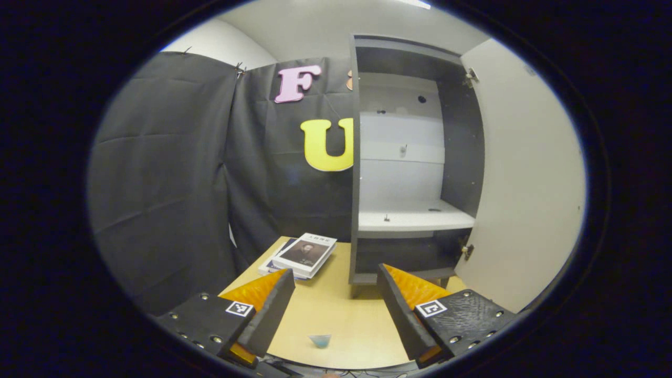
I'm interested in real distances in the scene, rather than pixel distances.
Measured point to point, the point at column 448, row 273 and the point at column 372, row 221 are 357 millimetres apart.
Seen from the camera, the point at column 243, row 112 lies at a depth of 840 millimetres.
The estimated depth of the point at column 372, row 221 from the camera is 427 millimetres.
In this photo, of the point at column 389, row 124 and the point at column 448, row 273, the more distant one is the point at column 389, row 124.
From the viewpoint, the point at column 314, row 129 is farther than the point at column 300, row 247 by approximately 184 millimetres.
